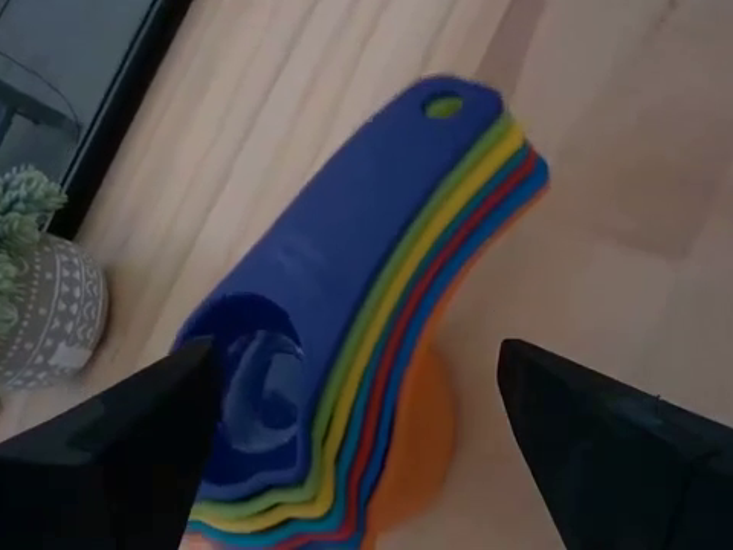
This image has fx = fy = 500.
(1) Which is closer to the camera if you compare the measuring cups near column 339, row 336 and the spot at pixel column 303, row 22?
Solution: the measuring cups near column 339, row 336
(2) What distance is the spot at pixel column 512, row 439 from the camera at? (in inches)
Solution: about 6 inches
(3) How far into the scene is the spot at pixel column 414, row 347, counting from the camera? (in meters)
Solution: about 0.12 meters
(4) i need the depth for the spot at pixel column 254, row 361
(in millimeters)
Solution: about 140 millimeters
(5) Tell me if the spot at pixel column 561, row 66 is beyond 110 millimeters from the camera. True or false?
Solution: true
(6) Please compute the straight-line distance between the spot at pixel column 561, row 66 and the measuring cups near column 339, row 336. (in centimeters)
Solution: about 14 centimeters
